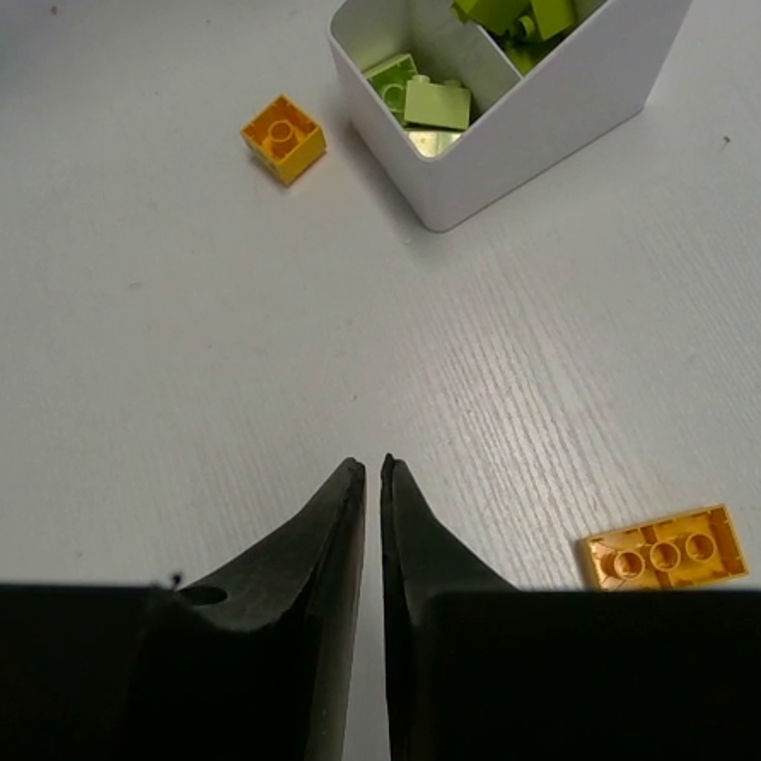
Input: In the approach direction, what's the distance between the fingertips and the orange lego near (x=691, y=548)? In centimeters, please. A rough figure will do.
Output: The orange lego near (x=691, y=548): 6 cm.
Input: Sideways move to line up with the orange lego near (x=691, y=548), please. In centimeters, please. A rough figure will do.
Output: Probably 14 cm right.
